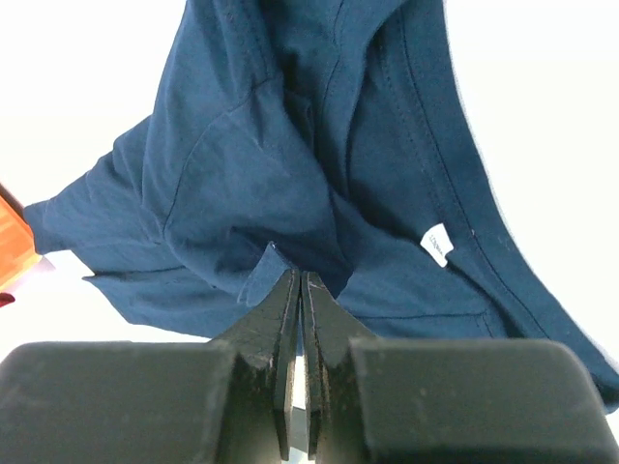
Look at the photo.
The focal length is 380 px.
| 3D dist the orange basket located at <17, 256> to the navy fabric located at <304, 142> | 64 centimetres |
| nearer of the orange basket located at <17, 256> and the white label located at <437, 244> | the white label |
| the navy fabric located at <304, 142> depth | 16 centimetres |
